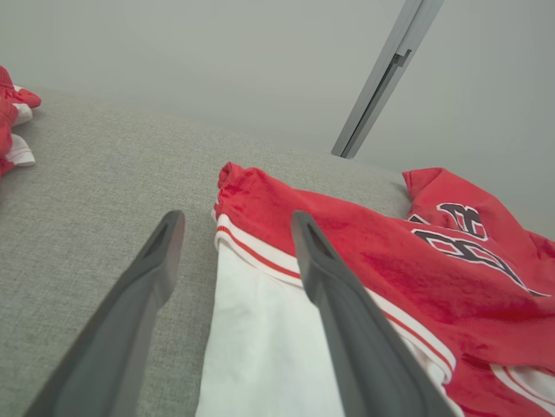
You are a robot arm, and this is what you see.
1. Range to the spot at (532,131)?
Around 71 centimetres.
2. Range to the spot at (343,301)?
Around 7 centimetres.
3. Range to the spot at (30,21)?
Around 51 centimetres.
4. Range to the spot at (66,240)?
Around 17 centimetres.
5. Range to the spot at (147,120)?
Around 33 centimetres.
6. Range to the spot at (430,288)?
Around 18 centimetres.
